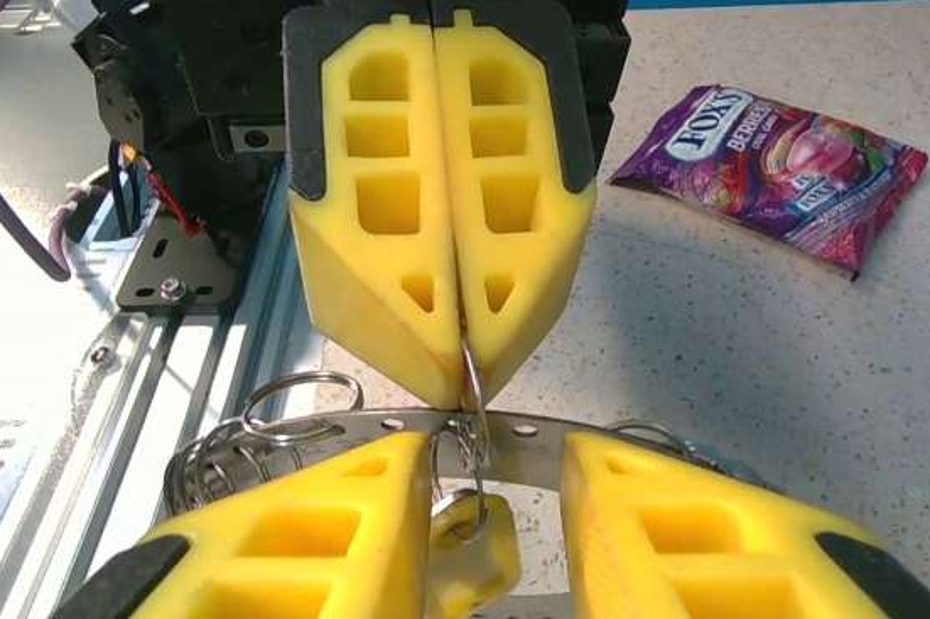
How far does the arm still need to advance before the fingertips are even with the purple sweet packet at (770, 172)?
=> 311 mm
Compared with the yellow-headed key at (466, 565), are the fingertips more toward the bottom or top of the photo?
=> top
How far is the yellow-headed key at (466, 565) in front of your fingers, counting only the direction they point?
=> 6 mm
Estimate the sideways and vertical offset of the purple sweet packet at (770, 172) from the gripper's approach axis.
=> 173 mm right and 81 mm down
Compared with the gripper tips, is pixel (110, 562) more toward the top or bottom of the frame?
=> bottom
